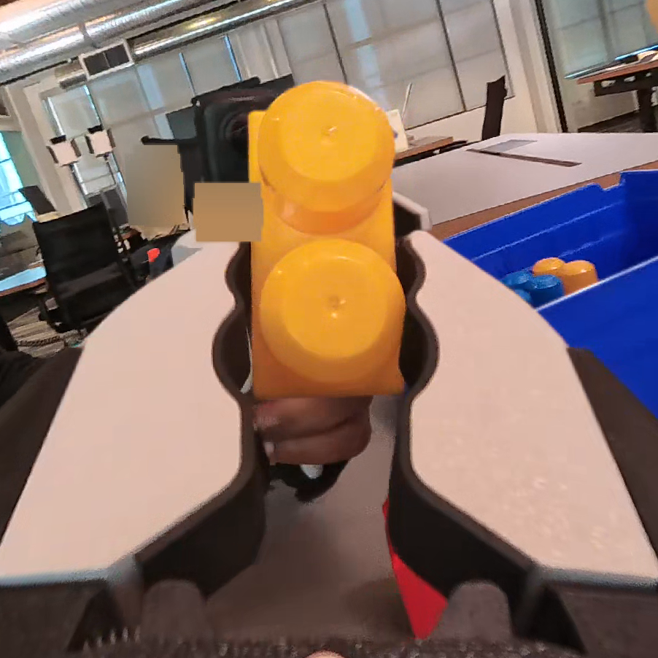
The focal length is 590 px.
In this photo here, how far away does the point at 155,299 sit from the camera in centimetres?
10.4

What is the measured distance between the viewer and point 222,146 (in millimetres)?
282

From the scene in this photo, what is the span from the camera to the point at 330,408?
249 millimetres

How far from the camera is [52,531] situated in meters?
0.07

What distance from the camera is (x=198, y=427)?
8.1 centimetres

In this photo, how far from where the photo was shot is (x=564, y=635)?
0.06m
